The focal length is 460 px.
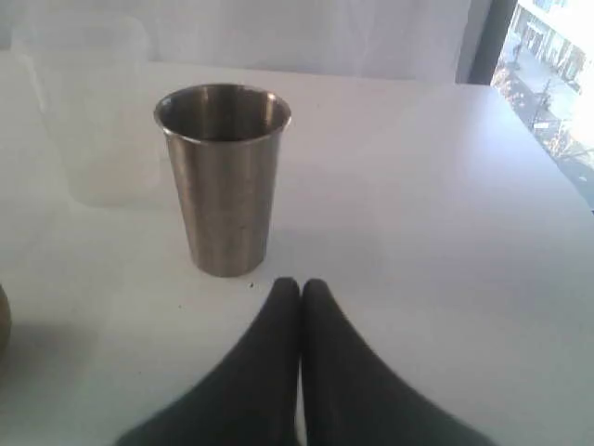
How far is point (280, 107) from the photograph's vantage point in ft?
1.07

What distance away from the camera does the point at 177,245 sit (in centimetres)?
38.6

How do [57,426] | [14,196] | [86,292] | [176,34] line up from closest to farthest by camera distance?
[57,426], [86,292], [14,196], [176,34]

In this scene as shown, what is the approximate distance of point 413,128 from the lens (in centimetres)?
59.7

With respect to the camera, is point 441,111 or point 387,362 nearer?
point 387,362

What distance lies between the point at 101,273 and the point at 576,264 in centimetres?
38.7

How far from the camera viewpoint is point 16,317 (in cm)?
31.8

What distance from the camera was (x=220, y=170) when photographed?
283mm

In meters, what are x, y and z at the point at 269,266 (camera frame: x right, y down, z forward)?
(-0.021, 0.052, 0.370)

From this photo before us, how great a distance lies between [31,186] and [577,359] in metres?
0.48

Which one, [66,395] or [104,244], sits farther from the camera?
[104,244]

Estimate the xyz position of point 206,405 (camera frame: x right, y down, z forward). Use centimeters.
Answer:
(-1.2, 2.8, 6.4)

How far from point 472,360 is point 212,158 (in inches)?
8.42

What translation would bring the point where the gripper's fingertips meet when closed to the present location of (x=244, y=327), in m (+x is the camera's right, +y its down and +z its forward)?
(-0.037, 0.053, 0.198)

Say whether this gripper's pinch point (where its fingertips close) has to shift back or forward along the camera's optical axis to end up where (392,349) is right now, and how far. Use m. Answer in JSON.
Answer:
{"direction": "forward", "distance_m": 0.188}

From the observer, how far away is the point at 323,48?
0.70 m

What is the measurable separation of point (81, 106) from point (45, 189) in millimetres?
128

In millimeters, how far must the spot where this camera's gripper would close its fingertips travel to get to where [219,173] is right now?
180

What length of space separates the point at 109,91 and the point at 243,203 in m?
0.15

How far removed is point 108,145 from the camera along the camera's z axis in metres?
0.39

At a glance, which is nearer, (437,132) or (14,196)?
(14,196)

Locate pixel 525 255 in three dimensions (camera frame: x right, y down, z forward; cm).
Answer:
(19.7, 4.5, 39.6)

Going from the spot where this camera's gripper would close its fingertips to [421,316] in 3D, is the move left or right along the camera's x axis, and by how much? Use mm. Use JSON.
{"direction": "right", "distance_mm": 90}

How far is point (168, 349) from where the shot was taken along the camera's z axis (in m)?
0.30

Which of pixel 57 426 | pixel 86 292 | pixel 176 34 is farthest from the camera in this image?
pixel 176 34

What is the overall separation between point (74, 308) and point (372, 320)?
211 mm

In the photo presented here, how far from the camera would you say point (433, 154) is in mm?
541
